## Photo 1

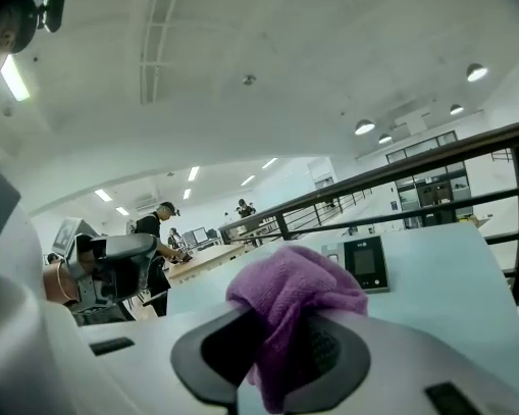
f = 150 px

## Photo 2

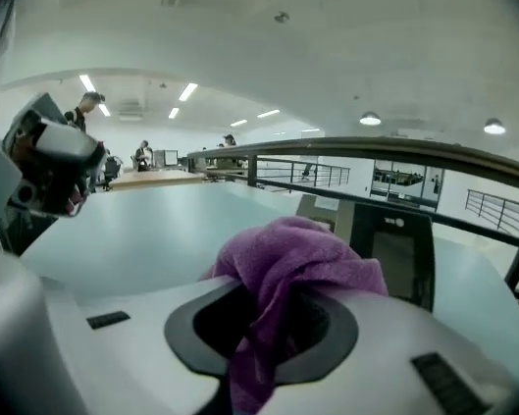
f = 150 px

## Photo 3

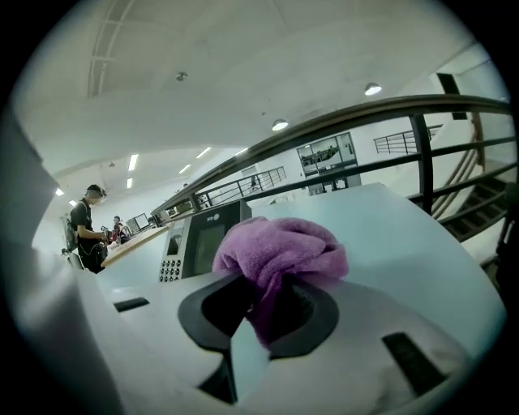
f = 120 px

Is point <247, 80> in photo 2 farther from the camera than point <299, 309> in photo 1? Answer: yes
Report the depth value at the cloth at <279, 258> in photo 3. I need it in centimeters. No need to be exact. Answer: approx. 8 cm
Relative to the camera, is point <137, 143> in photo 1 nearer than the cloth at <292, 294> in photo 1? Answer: no
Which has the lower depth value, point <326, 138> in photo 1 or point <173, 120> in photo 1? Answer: point <173, 120> in photo 1
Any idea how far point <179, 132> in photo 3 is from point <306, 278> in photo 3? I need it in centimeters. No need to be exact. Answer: approx. 325 cm
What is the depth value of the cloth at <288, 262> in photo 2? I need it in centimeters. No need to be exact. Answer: approx. 9 cm
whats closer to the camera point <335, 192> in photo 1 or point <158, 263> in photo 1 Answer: point <335, 192> in photo 1
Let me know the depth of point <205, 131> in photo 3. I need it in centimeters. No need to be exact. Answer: approx. 273 cm
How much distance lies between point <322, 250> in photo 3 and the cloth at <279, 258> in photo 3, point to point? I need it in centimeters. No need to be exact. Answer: approx. 3 cm
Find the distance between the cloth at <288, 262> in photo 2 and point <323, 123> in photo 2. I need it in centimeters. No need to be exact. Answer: approx. 478 cm
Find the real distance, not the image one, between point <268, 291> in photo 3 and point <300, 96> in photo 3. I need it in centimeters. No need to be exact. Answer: approx. 479 cm
